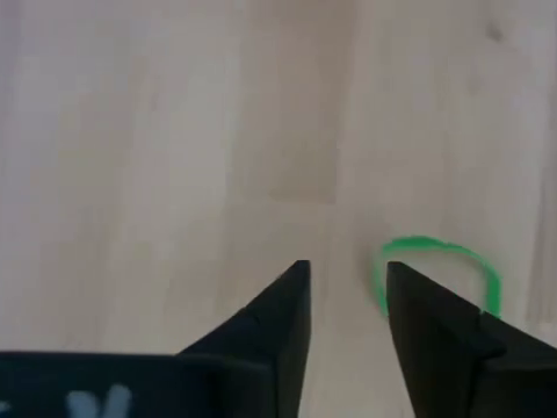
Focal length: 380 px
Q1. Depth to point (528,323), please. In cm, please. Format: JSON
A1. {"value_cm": 16.4}

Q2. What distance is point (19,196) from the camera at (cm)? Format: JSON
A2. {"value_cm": 16.5}

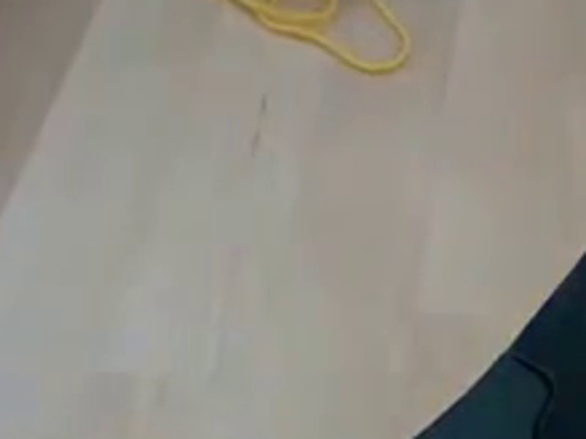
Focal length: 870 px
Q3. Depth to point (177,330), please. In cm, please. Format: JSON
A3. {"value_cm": 29.2}

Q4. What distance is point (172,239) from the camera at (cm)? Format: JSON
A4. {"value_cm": 30.9}

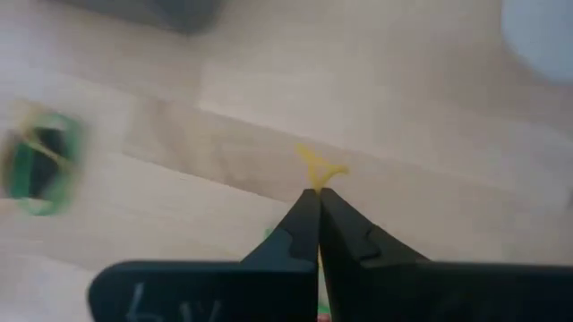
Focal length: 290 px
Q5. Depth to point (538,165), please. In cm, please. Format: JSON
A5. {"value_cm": 19.2}

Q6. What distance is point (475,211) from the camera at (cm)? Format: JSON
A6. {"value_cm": 19.5}

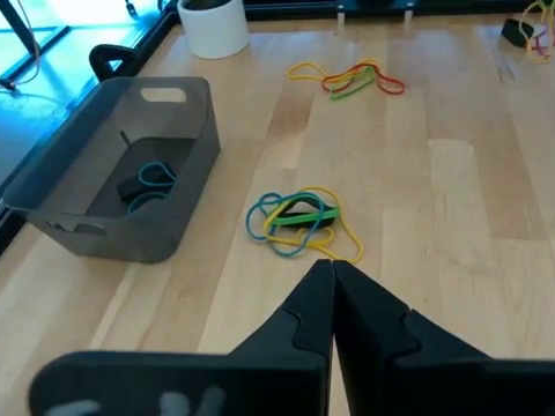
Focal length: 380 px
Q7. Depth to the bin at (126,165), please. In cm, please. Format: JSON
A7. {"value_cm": 45.1}

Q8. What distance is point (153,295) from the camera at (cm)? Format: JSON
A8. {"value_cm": 33.6}

